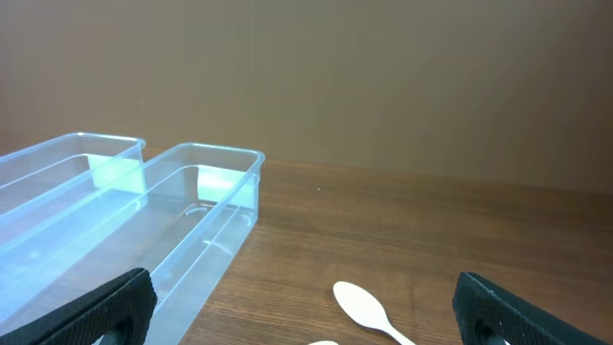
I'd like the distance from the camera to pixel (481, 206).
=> 0.517 m
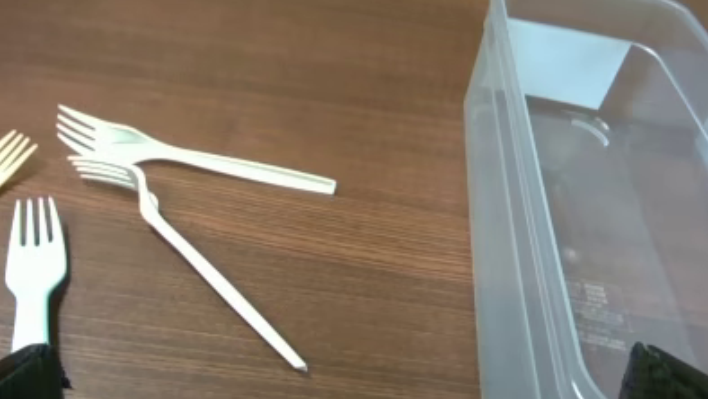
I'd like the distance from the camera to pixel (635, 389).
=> 0.094 m
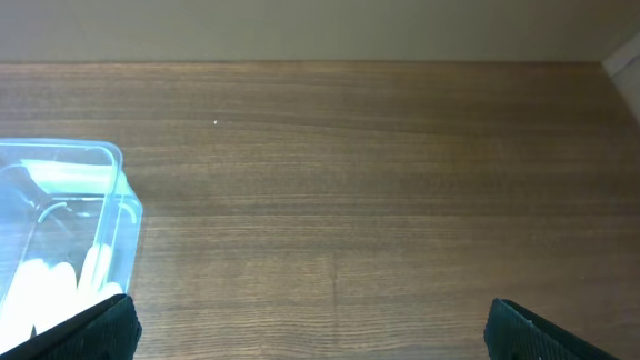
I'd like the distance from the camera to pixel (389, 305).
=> 0.377 m
